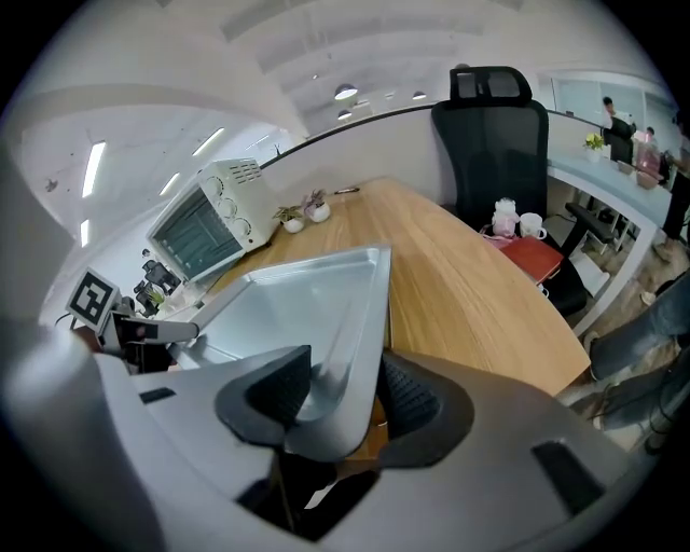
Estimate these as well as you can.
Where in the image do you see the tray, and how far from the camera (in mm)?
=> (292, 302), 165mm
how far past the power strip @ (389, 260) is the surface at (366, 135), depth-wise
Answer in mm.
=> There isn't a power strip in this view.
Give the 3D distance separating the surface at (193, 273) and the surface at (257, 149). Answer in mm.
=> Best guess: 5040mm.
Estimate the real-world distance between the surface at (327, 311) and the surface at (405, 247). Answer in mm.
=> About 150mm apart.
